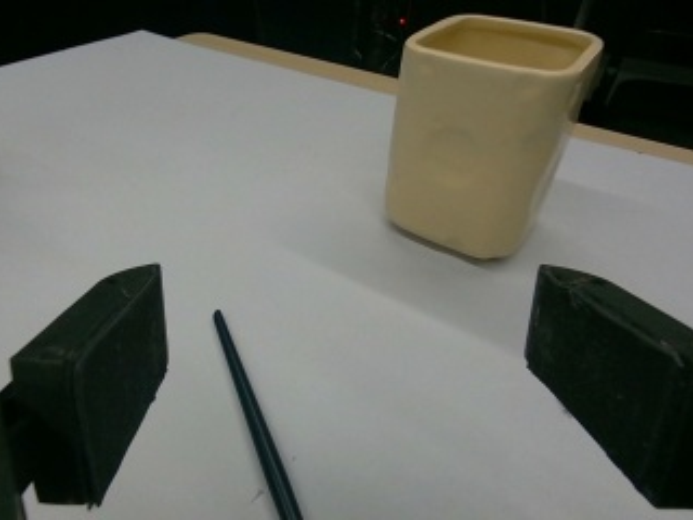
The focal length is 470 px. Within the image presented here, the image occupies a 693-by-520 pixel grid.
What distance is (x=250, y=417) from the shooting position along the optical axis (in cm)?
19.1

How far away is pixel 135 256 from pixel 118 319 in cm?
21.3

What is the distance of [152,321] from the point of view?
0.084 meters

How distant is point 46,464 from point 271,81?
0.485 m

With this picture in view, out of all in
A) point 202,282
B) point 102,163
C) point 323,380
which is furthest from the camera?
point 102,163

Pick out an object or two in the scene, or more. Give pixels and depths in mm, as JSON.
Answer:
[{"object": "dark pencil", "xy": [254, 430], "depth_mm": 187}]

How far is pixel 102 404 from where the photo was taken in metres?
0.067

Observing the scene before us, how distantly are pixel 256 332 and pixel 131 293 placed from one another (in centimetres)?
15.3

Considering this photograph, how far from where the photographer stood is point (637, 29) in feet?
2.975

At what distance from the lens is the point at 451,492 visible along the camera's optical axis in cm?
17.9

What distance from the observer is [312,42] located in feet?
5.363

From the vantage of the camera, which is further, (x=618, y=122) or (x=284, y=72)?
(x=618, y=122)

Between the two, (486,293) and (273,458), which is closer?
(273,458)

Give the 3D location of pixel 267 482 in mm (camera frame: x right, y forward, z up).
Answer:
(-30, 173, -83)

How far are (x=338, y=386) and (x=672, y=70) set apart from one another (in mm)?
1366

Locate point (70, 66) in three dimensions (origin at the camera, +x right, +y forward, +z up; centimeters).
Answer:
(-30.9, 49.8, 21.7)

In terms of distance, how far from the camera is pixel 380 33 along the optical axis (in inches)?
75.01

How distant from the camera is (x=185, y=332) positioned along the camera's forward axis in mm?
226
